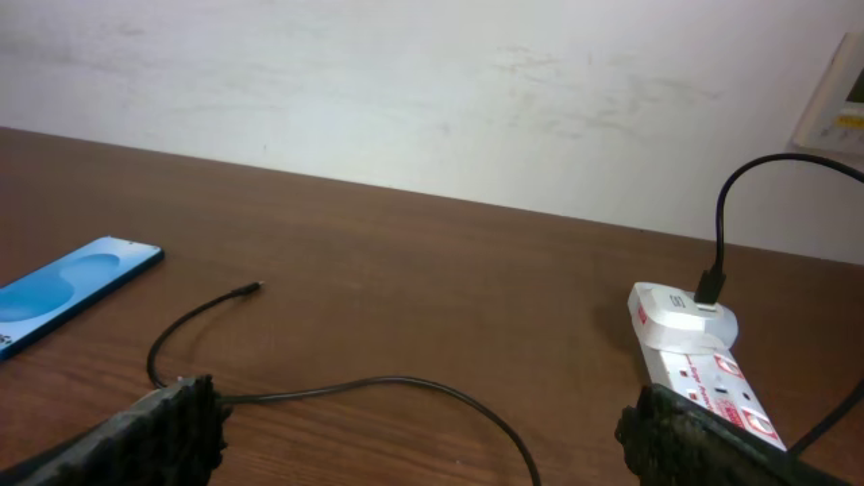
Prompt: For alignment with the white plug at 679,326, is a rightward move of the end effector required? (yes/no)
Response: Yes.

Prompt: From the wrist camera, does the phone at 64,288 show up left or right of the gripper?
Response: left

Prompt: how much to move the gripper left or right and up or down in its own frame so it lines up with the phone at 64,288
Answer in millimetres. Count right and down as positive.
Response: -309, 117

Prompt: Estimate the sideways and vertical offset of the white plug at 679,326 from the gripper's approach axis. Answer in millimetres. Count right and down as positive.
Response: 189, 124

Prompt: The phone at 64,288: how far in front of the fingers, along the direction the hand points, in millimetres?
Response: 242

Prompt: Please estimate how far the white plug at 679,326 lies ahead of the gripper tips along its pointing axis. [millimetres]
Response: 203

